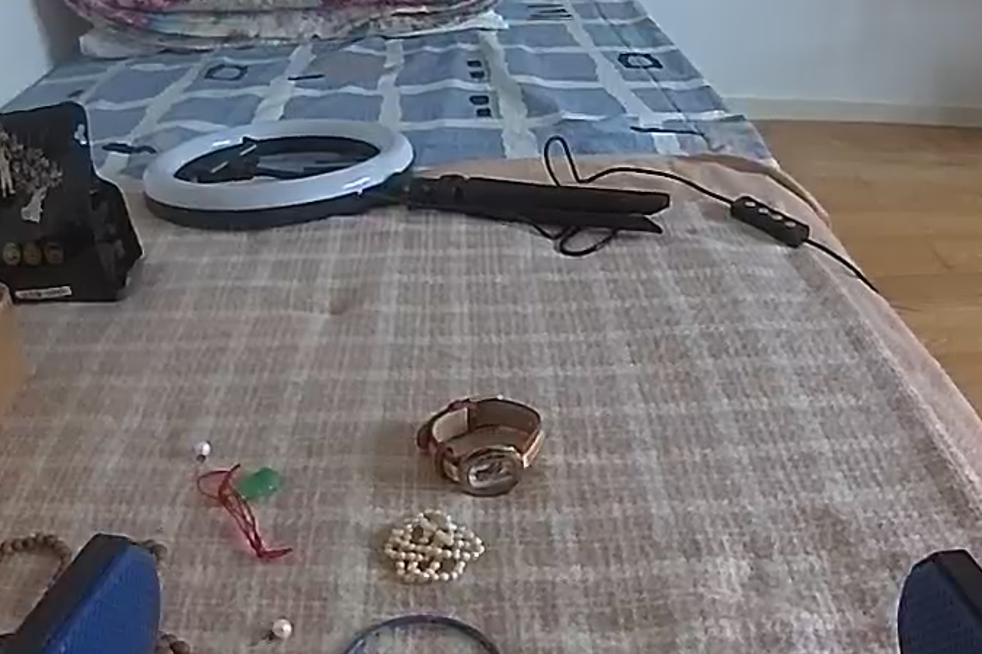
Prompt: If someone behind the camera can't find the red-corded green pendant, should I say check to the left or right of the watch?
Response: Left.

Prompt: To pan the camera from the watch toward the red-corded green pendant, which way should it not turn, right or left?
Response: Right.

